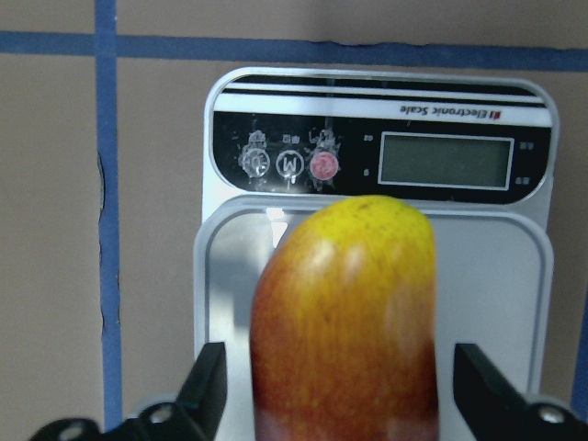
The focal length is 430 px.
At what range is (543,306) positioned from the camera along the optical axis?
17.8 centimetres

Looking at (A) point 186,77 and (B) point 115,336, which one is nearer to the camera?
(A) point 186,77

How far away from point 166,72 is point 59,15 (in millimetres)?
54

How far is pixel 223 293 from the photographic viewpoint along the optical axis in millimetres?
182

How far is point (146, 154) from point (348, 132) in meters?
0.10

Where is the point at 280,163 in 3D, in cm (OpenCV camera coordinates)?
(-0.9, -2.3, 17.9)

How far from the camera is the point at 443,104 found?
6.78 inches

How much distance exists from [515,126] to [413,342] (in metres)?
0.10

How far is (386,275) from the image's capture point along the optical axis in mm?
119

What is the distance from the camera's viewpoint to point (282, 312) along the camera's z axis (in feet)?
0.40

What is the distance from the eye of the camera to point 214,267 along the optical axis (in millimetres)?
180

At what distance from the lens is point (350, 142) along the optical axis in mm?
176

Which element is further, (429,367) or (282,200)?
(282,200)

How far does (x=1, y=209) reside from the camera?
0.21 metres

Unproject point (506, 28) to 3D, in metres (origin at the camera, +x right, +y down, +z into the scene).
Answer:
(0.092, -0.085, 0.192)

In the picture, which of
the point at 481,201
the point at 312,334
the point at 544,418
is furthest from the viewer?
the point at 481,201

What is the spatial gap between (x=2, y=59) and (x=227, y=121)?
116mm

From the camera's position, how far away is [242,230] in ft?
0.58

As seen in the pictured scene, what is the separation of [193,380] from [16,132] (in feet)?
0.54

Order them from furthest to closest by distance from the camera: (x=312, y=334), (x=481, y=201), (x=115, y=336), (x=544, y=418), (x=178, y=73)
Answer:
(x=115, y=336) > (x=178, y=73) > (x=481, y=201) > (x=312, y=334) > (x=544, y=418)

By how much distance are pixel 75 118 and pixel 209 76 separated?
0.07 metres

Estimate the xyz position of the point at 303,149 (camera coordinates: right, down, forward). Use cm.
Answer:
(0.1, -2.9, 17.7)

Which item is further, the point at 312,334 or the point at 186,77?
the point at 186,77
